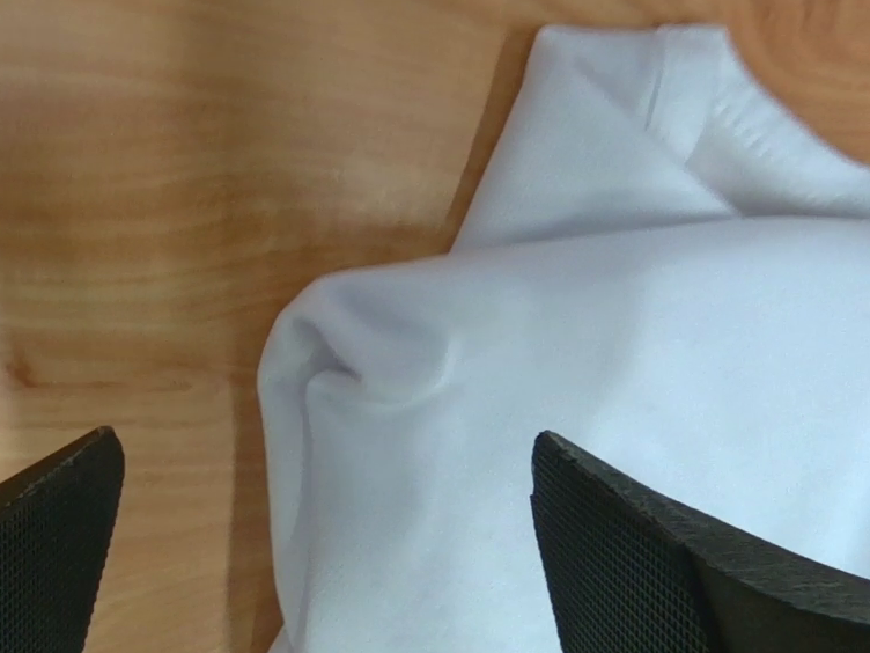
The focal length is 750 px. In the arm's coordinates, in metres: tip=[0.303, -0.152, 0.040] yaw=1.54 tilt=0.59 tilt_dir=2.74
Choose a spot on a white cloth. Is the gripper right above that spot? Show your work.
White cloth: at (788, 352)
Where the gripper would land: (309, 422)
Error right in the picture ≈ 0.120 m
Error up in the picture ≈ 0.009 m
Picture right, in the arm's axes = (cos(yaw), sin(yaw)) = (cos(1.54), sin(1.54)) = (0.031, 1.000)
Picture up, in the arm's axes = (-sin(yaw), cos(yaw)) = (-1.000, 0.031)
Move = error right × picture right + error up × picture up = 0.120 × (0.031, 1.000) + 0.009 × (-1.000, 0.031) = (-0.005, 0.120) m
Goal = tip + move = (0.303, -0.152) + (-0.005, 0.120) = (0.298, -0.032) m
Length of the move = √((-0.005)² + 0.120²) = 0.120 m
Lined up (within 0.02 m)? 0.120 ≥ 0.02, so no
